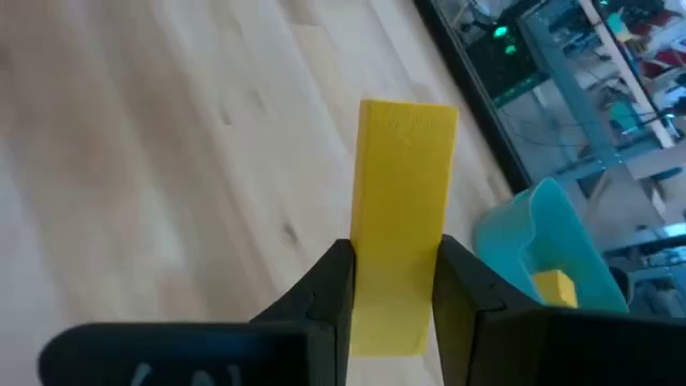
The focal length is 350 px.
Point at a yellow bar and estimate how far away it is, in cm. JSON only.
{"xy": [405, 134], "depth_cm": 8.9}
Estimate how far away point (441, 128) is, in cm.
9.0
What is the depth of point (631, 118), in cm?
215.0
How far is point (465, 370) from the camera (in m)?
0.07
